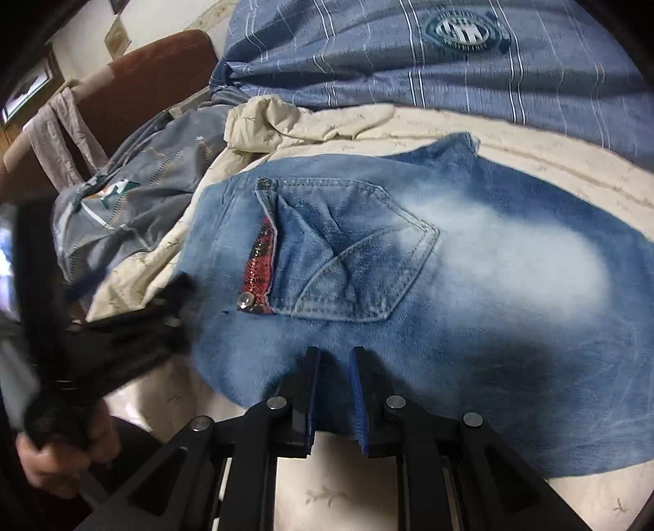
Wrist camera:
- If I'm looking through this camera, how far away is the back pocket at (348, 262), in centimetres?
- 13.5 cm
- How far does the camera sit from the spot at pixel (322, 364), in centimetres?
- 11.6 cm
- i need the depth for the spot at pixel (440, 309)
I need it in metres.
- 0.117 m
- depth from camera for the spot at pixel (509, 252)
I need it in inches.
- 4.9 in
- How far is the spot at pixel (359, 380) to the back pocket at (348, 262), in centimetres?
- 6.6 cm
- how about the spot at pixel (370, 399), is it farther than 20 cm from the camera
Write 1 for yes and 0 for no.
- 0
